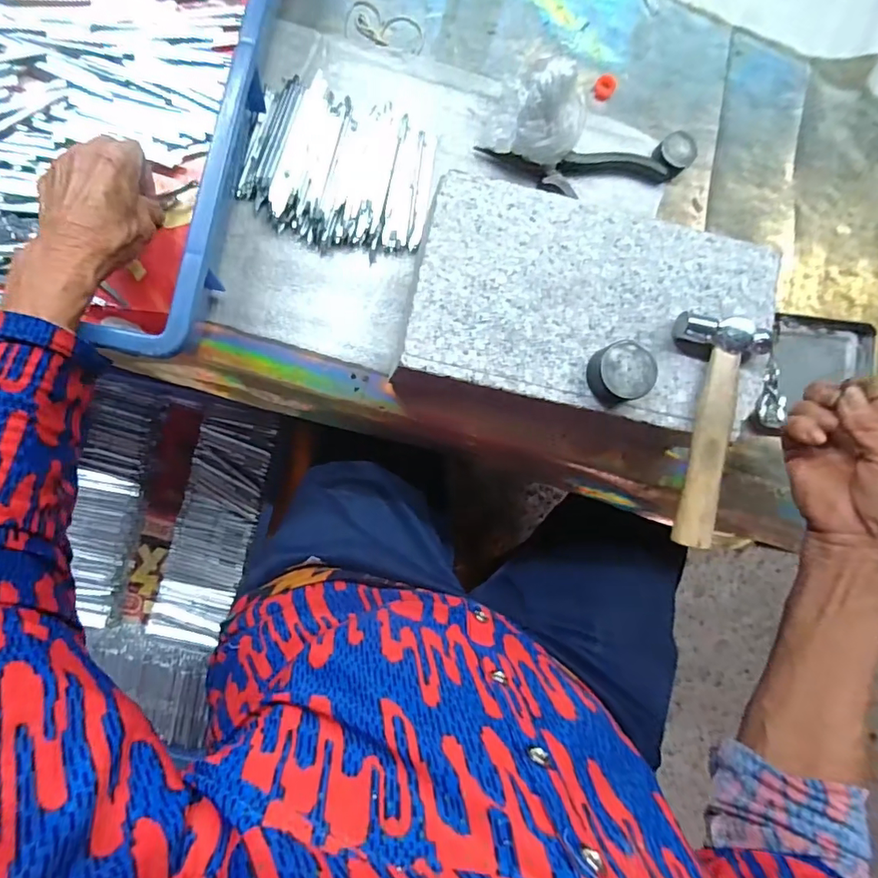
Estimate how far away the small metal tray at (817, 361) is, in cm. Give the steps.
Opposite edges: (748, 423), (874, 329)
Actual size ≈ 13.3 cm
Size in pixels = √((874 − 748)² + (423 − 329)²) = 157 px
Focal length ≈ 500 px
Distance = focal length × actual size ÷ size in pixels = 500 × 13.3 ÷ 157 = 42.4 cm
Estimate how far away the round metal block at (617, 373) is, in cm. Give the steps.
Opposite edges: (585, 373), (657, 373)
Actual size ≈ 4.8 cm
Size in pixels = 657 − 585 = 72 px
Distance = focal length × actual size ÷ size in pixels = 500 × 4.8 ÷ 72 = 33.3 cm
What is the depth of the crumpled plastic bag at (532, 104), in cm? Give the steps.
Opposite edges: (555, 54), (525, 161)
Actual size ≈ 8.7 cm
Size in pixels = √((555 − 525)² + (161 − 54)²) = 111 px
Distance = focal length × actual size ÷ size in pixels = 500 × 8.7 ÷ 111 = 39.2 cm
